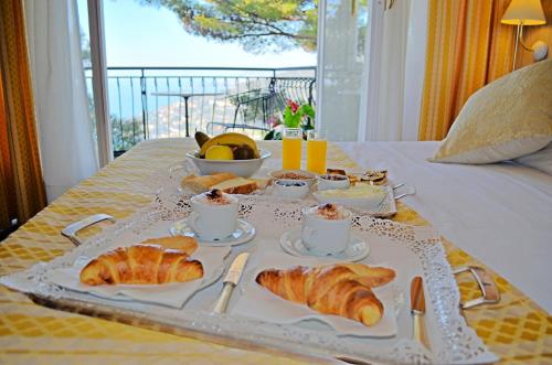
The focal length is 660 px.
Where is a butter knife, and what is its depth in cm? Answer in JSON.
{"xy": [418, 311], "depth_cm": 85.3}
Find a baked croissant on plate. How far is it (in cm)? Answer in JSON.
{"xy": [331, 289], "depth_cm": 84.3}
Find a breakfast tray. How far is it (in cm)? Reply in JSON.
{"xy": [267, 191], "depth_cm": 144.5}
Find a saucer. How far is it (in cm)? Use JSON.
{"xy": [346, 255], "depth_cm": 102.9}
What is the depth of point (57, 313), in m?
0.884
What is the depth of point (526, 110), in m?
1.838
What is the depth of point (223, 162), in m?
1.523
